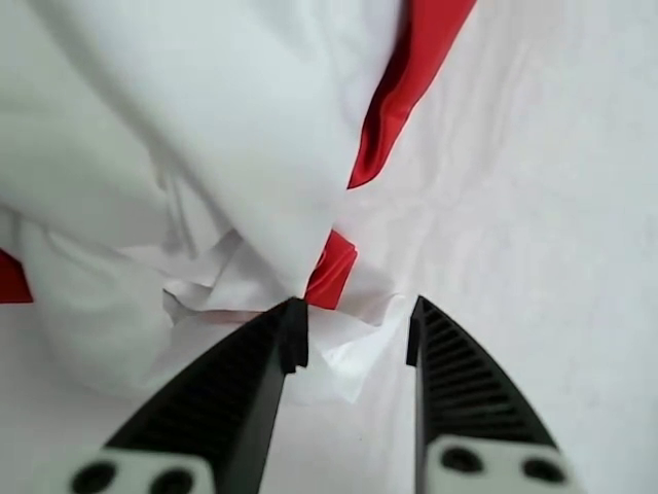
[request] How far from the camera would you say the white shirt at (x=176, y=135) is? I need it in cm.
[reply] Maybe 8.9cm.
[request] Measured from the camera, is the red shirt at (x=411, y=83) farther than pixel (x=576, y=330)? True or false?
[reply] False.
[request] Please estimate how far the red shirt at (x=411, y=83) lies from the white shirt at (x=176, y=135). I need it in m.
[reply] I get 0.060m.
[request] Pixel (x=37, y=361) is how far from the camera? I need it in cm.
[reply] About 19.2cm from the camera.
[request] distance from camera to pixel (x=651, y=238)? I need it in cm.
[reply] I'd say 16.8cm.
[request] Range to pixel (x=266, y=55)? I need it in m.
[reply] Roughly 0.093m from the viewpoint.
